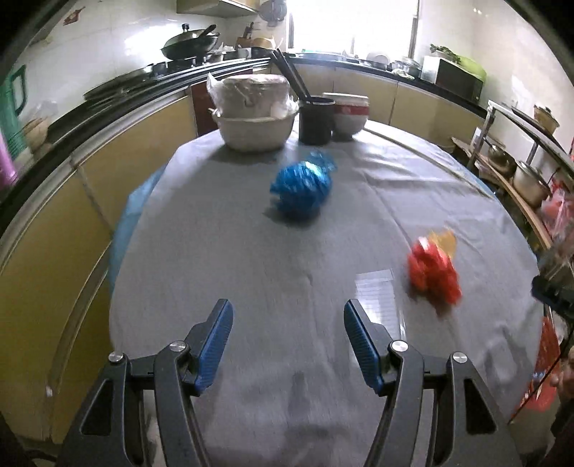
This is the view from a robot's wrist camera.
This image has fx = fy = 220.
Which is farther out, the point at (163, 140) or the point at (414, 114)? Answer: The point at (414, 114).
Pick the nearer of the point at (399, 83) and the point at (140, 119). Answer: The point at (140, 119).
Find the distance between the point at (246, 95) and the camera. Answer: About 32.7cm.
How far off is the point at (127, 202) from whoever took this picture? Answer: About 31.3cm.
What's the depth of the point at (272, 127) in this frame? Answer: About 37.0cm.
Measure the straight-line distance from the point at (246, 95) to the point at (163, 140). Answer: About 30.0cm.
